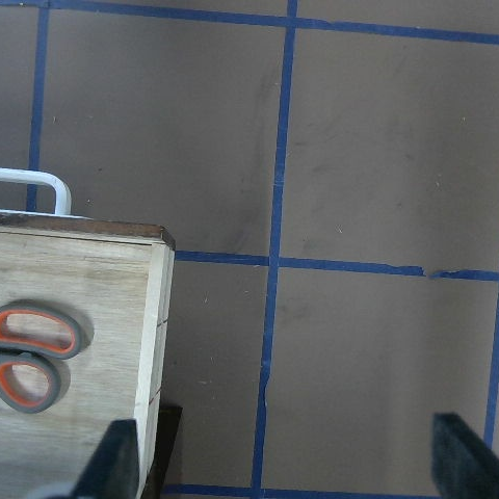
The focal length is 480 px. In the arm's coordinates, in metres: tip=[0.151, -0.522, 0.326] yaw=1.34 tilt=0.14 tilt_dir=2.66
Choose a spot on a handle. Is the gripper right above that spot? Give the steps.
Handle: at (16, 177)
Where the gripper would land: (247, 313)
Gap right in the picture ≈ -0.172 m
Gap up in the picture ≈ 0.118 m
Picture right, in the arm's axes = (cos(yaw), sin(yaw)) = (cos(1.34), sin(1.34)) = (0.229, 0.973)
Picture up, in the arm's axes = (-sin(yaw), cos(yaw)) = (-0.973, 0.229)
Move = gap right * picture right + gap up * picture up = -0.172 * (0.229, 0.973) + 0.118 * (-0.973, 0.229) = (-0.154, -0.140) m
Goal = tip + move = (0.151, -0.522) + (-0.154, -0.140) = (-0.003, -0.662) m
Distance to move = sqrt((-0.154)^2 + (-0.140)^2) = 0.208 m
Lined up (within 0.02 m)? 0.208 >= 0.02, so no
